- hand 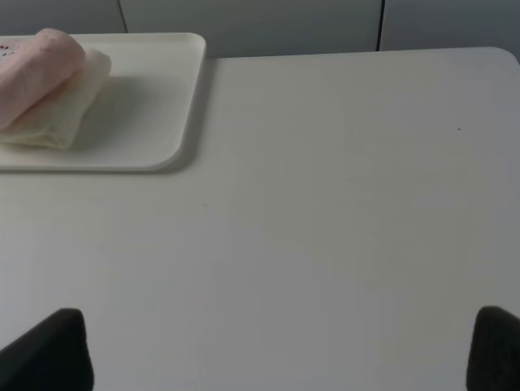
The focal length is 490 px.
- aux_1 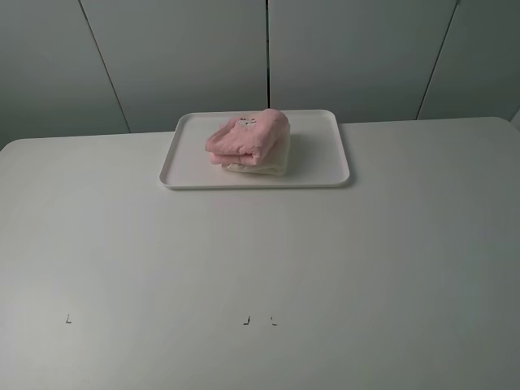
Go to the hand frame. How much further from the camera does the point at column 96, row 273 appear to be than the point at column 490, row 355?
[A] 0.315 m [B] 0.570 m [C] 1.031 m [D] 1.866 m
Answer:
[A] 0.315 m
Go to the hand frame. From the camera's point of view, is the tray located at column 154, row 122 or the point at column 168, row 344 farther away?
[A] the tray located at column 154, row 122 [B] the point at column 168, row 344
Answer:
[A] the tray located at column 154, row 122
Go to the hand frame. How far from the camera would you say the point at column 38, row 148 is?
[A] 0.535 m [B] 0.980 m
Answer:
[A] 0.535 m
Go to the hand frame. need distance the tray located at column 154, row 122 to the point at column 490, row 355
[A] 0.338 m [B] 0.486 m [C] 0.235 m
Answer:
[B] 0.486 m
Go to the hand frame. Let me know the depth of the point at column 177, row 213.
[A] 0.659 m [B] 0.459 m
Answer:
[B] 0.459 m
